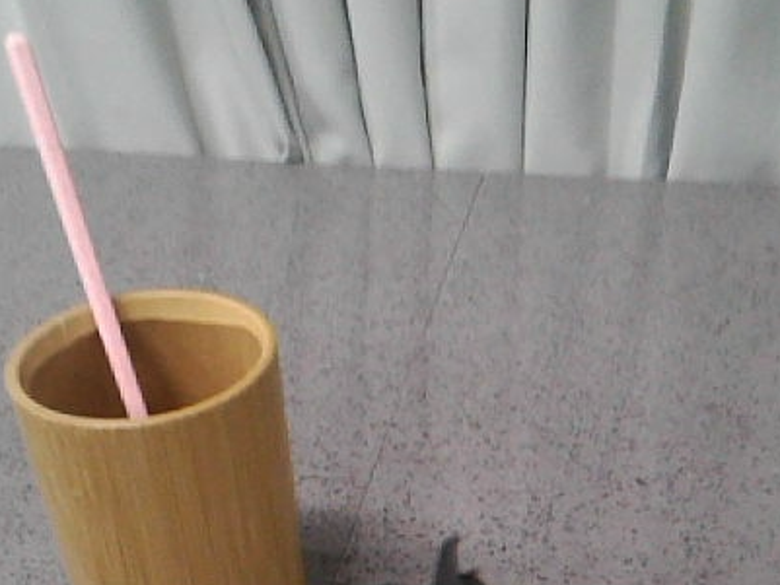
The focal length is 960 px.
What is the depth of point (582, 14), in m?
0.674
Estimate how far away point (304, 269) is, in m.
0.621
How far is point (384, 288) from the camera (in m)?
0.599
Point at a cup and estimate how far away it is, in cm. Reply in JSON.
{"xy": [172, 504], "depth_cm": 28.7}
